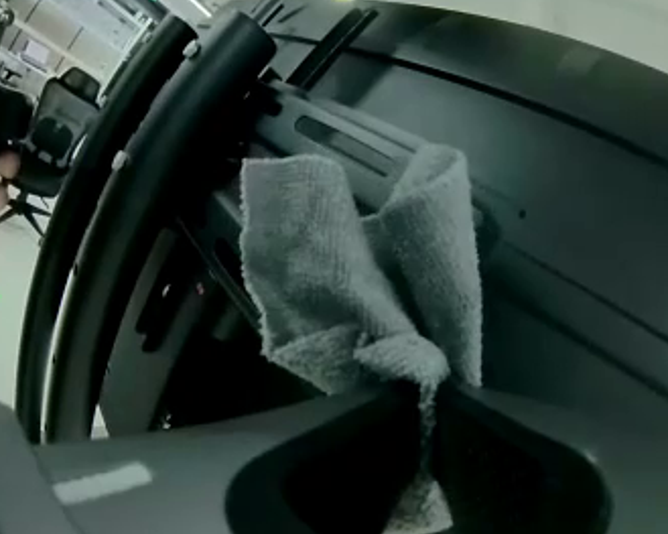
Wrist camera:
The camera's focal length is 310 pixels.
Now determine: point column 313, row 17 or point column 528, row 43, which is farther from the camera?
Point column 313, row 17
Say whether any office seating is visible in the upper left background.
Yes, there is office seating in the upper left background.
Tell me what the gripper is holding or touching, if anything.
The gripper is holding a grey terry cloth.
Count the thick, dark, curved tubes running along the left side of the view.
There are two thick, dark, curved tubes on the left side.
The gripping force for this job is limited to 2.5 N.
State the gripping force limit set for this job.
The gripping force limit is 2.5 N.
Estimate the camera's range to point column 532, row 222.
167 mm
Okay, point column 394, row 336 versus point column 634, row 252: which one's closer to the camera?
Point column 394, row 336
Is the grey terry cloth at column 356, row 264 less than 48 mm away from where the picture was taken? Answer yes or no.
No
